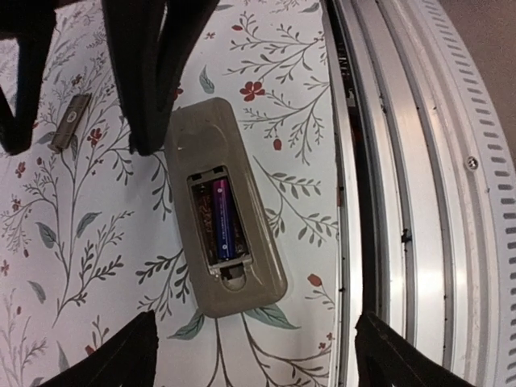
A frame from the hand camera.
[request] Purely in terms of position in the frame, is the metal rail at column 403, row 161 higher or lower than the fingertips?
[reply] In the frame, the metal rail at column 403, row 161 appears higher than the fingertips.
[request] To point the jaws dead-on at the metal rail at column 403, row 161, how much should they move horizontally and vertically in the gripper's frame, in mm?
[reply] Shift 98 mm right and 33 mm up.
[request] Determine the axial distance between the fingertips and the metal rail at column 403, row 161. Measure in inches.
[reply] 3.7 in in the pointing direction.
